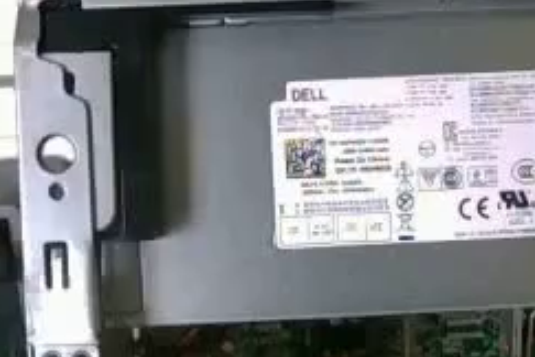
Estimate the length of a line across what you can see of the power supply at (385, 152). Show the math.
Actual size ~ 7.6 cm
Opposite edges: (379, 16), (392, 311)
Size in the image = sqrt((392 - 379)**2 + (311 - 16)**2) = 295 px
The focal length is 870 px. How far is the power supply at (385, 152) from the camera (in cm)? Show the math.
Distance = focal length * actual size / size in the image = 870 * 7.6 / 295 = 22.4 cm
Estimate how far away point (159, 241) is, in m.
0.222
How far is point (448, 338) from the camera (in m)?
0.366
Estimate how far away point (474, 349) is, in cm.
36.6
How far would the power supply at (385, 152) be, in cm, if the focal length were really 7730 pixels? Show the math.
Distance = focal length * actual size / size in the image = 7730 * 7.6 / 295 = 199.1 cm
